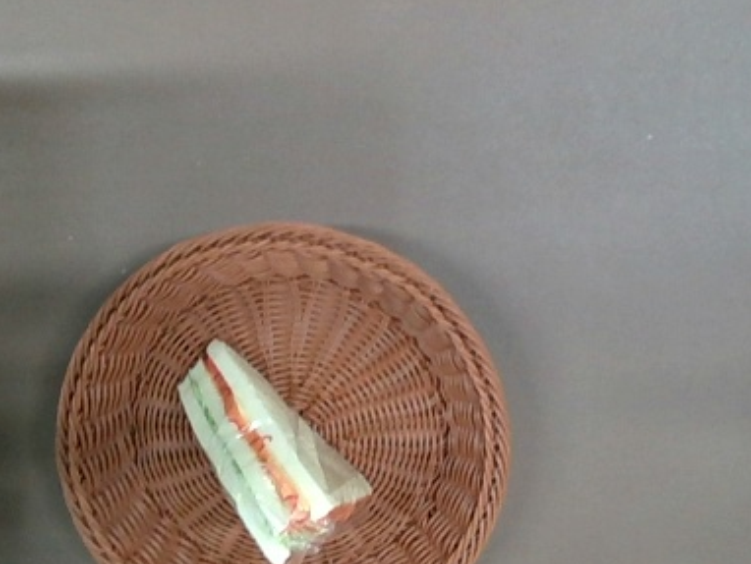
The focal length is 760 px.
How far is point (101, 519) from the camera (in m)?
0.51
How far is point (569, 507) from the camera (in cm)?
55.7
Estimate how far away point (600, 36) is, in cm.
50.4
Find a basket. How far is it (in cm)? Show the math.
Position in the image: (405, 327)
Endpoints: (57, 441), (510, 441)
Size in the image = 510 − 57 = 453 px
Actual size ≈ 29.1 cm
Distance = focal length × actual size / size in the image = 760 × 29.1 / 453 = 48.8 cm
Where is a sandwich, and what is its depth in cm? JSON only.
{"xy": [270, 454], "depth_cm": 44.6}
